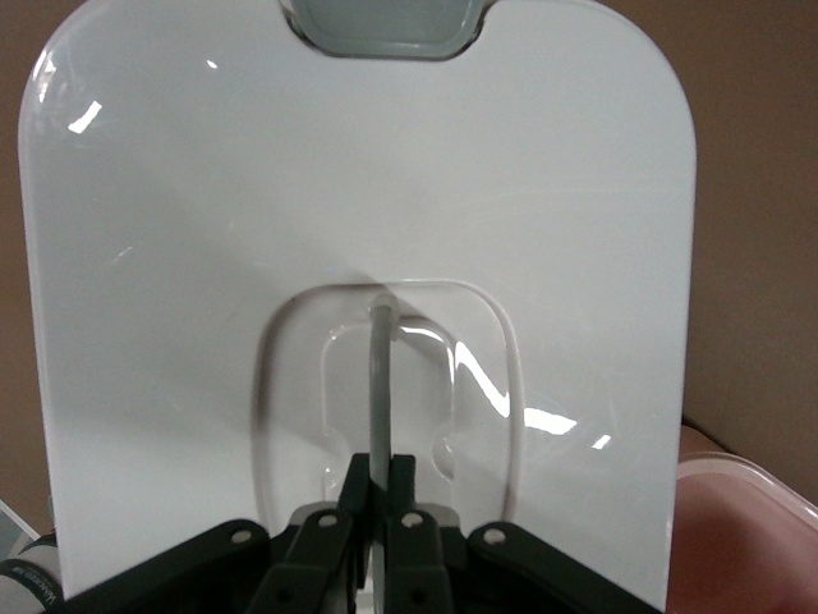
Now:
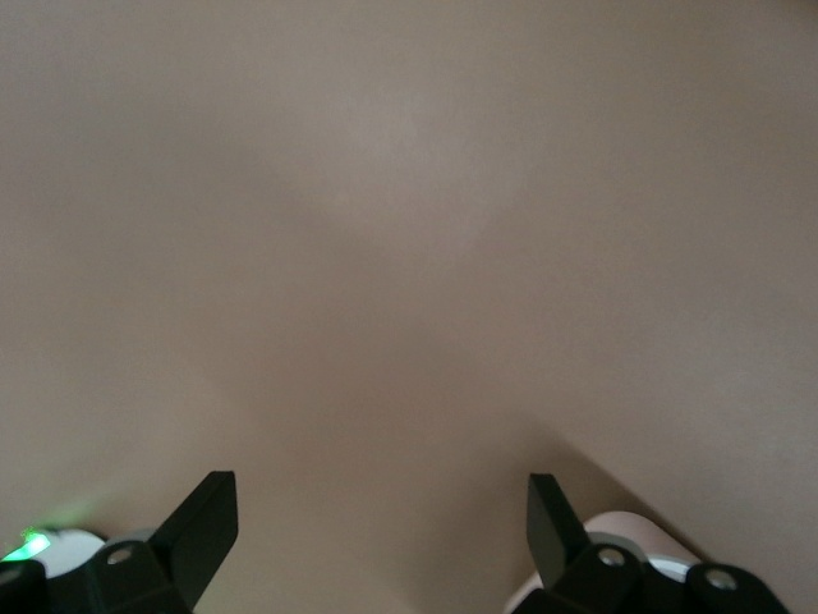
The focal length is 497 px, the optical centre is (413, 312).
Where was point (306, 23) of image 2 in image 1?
out of view
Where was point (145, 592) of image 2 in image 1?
on the gripper
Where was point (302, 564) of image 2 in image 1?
hidden
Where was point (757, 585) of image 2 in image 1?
on the gripper
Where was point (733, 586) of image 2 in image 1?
on the gripper
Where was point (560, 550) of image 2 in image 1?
on the gripper
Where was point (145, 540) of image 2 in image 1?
on the gripper
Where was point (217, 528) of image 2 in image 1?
on the gripper
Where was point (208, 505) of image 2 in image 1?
on the gripper
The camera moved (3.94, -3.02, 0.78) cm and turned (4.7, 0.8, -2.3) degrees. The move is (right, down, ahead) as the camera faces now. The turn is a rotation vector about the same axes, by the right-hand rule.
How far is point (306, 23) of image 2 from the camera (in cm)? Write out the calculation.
Match in image 1: out of view, so can't triangulate
Depth by eye: about 52.3 cm
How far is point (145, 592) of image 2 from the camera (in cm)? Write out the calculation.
Match in image 1: it moves with the camera, so can't triangulate
Depth by eye: about 9.0 cm
